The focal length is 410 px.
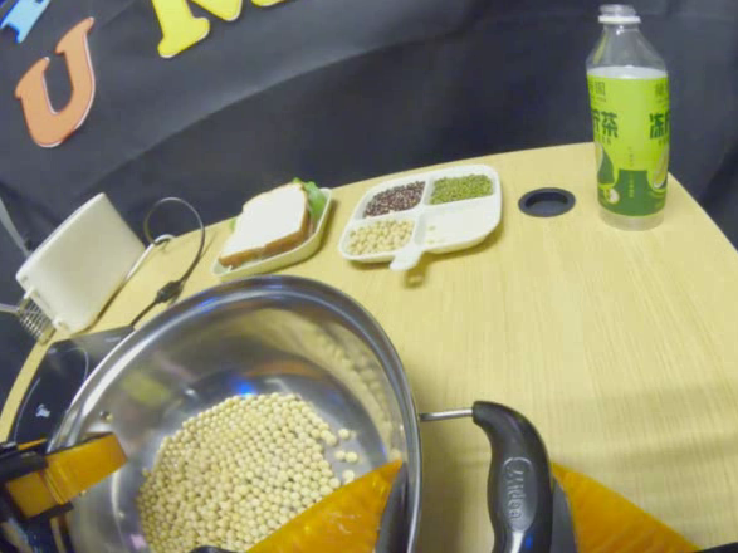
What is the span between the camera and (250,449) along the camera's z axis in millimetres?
217

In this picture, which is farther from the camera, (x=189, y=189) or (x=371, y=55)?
(x=189, y=189)

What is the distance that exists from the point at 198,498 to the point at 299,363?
12.0 cm

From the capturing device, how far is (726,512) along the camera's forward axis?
10.4 centimetres

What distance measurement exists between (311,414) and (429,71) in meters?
0.56

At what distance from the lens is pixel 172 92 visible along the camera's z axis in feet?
2.02

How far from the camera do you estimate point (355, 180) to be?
69.6 cm

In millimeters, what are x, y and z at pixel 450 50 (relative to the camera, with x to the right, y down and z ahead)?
(98, -389, 513)

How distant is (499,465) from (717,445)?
148 mm

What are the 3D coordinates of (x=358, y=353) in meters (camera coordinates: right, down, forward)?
(-0.005, 0.041, 0.186)

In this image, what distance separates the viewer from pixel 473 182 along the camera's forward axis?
16.92 inches

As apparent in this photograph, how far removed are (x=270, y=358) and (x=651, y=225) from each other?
1.060ft

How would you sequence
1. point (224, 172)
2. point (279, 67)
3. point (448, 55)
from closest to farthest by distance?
1. point (448, 55)
2. point (279, 67)
3. point (224, 172)

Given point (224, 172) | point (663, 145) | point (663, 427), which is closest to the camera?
point (663, 427)

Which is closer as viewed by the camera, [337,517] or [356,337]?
[337,517]

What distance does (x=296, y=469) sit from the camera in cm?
19.5

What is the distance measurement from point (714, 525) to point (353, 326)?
214 millimetres

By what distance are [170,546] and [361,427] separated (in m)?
0.16

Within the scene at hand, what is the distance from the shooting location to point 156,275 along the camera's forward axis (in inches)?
23.67

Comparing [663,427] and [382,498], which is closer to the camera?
[382,498]

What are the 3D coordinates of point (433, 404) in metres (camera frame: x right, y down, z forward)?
(0.038, 0.091, 0.240)

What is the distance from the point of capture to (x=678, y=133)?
477mm

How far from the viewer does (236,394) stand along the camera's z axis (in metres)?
0.26
